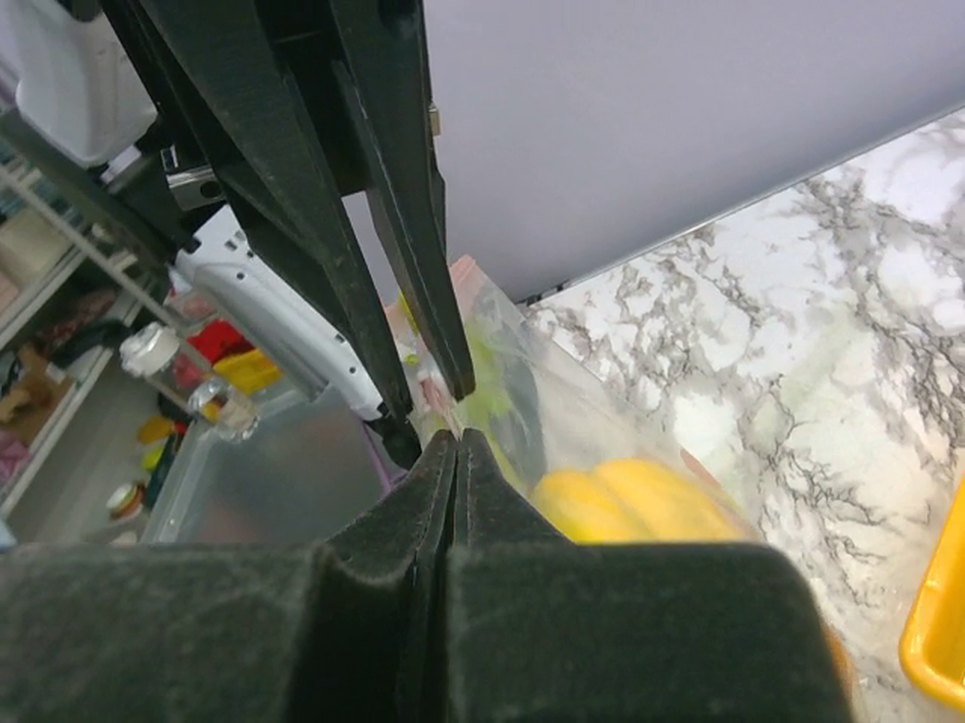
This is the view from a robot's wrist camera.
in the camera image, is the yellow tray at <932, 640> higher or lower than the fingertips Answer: lower
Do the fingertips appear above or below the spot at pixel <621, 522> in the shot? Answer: above
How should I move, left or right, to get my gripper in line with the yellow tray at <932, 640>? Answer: right
